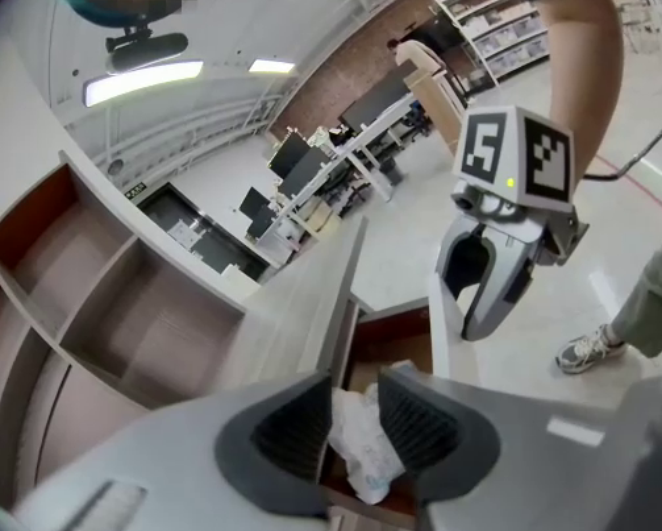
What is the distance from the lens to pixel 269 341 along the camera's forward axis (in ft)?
0.662

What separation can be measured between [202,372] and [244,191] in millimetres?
3907

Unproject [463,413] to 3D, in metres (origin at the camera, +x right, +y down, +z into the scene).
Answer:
(0.039, 0.045, 0.043)

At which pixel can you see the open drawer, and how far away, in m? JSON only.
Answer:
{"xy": [388, 339], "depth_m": 0.249}

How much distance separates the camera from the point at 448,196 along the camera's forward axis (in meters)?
1.400

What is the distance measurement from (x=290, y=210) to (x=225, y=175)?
1908 millimetres

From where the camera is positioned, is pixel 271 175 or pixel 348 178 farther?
pixel 271 175

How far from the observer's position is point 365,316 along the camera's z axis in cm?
23.5

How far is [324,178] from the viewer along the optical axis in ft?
7.352

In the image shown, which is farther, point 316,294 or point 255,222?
point 255,222

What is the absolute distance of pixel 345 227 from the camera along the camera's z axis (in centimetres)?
25.0

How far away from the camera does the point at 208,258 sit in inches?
118.49

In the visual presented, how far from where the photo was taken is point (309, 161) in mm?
2098

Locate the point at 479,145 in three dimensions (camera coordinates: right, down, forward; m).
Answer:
(0.114, -0.098, 0.118)

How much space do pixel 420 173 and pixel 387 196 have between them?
1.621 ft

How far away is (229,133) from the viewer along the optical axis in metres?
3.408

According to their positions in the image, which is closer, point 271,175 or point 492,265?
point 492,265

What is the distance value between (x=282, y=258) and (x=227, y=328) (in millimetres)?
3370
